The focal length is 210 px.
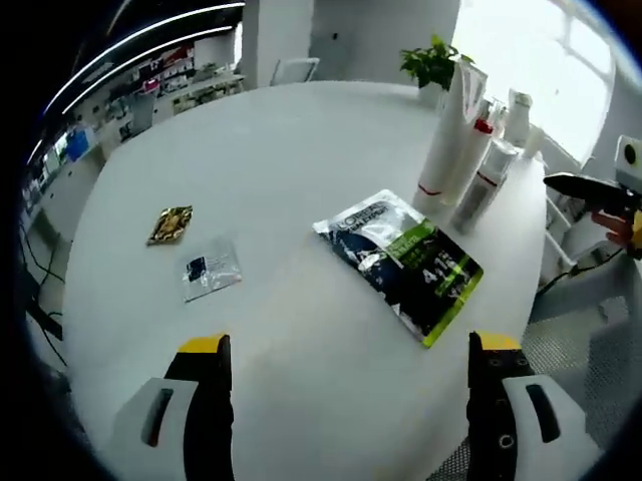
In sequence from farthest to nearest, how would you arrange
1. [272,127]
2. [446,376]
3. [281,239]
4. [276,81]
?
[276,81] > [272,127] > [281,239] > [446,376]

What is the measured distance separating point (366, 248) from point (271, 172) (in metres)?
0.177

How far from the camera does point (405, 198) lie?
0.266 metres

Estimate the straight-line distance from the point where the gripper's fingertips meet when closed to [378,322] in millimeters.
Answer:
51

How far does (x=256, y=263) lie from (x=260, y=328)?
0.063m

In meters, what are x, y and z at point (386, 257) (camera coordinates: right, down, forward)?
(0.042, 0.011, 0.200)

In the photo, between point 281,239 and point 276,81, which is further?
point 276,81

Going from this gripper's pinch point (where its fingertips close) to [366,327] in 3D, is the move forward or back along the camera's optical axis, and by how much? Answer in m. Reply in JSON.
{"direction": "forward", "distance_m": 0.035}

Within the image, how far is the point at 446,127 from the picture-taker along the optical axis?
0.163 metres

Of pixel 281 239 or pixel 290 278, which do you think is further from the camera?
pixel 281 239

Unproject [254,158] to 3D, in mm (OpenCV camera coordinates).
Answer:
(-141, -140, 300)

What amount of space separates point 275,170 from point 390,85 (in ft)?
4.157

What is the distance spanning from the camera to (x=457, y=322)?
165 mm

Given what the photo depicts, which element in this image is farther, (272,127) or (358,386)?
(272,127)

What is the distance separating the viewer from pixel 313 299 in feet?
0.559

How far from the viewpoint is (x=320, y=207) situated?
0.783 feet

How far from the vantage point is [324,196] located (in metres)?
0.252

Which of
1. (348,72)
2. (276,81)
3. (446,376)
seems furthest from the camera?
(348,72)

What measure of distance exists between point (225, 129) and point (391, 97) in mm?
710

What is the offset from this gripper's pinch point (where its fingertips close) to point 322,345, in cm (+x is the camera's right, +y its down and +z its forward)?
(-1.2, 2.4, 2.3)

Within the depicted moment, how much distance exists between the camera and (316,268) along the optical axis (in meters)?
0.189

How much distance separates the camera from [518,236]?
0.825ft

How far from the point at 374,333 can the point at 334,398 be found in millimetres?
61

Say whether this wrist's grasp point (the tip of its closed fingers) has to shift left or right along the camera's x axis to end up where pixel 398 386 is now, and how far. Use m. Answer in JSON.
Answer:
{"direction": "right", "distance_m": 0.045}

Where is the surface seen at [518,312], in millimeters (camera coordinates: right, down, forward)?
(201, 76, 172)

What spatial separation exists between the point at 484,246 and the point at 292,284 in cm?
23.2

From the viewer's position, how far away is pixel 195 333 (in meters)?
0.136
